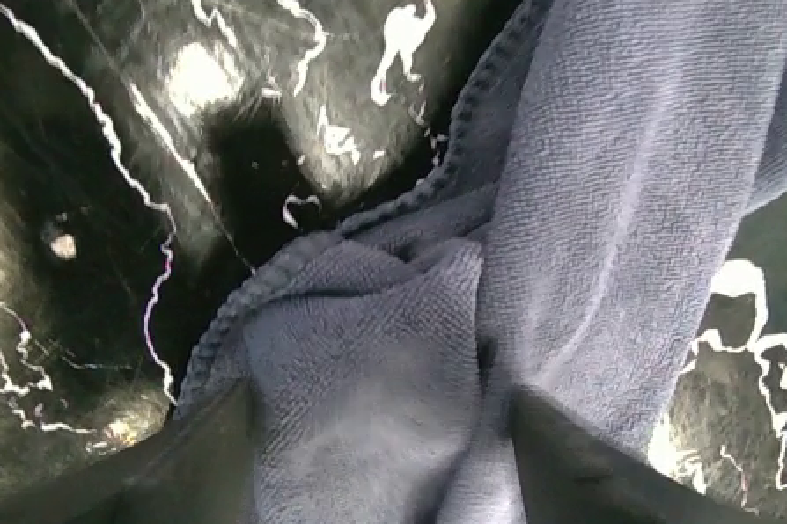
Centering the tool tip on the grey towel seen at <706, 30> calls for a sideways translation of 64 millimeters to the right.
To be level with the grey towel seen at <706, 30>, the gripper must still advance 49 millimeters.
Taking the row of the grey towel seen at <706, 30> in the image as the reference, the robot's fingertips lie below it.
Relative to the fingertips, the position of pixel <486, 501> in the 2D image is lower.
